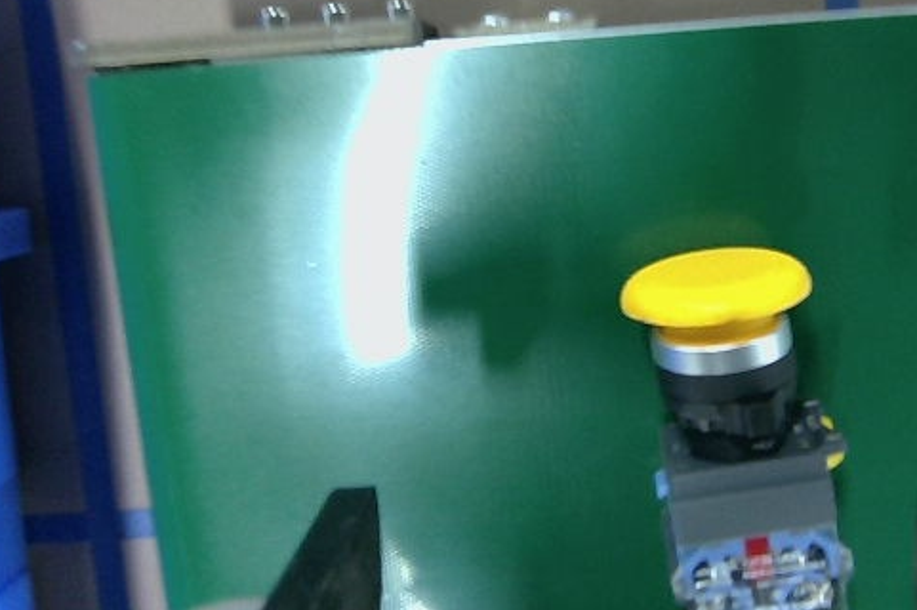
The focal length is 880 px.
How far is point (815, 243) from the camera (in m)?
0.215
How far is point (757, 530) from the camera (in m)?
0.199
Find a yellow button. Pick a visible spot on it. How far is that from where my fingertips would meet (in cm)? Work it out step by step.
Where the fingertips would meet: at (656, 504), depth ≈ 16.0 cm
Yellow button: at (708, 288), depth ≈ 20.0 cm
Ahead = object depth - fingertip depth = 20.0 - 16.0 = 4.0 cm
Right of the fingertips ≈ 1.5 cm
Down from the fingertips ≈ -3.5 cm
Total distance = √(ahead² + right² + down²) = √(4.0² + 1.5² + (-3.5)²) = 5.5 cm
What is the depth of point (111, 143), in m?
0.211
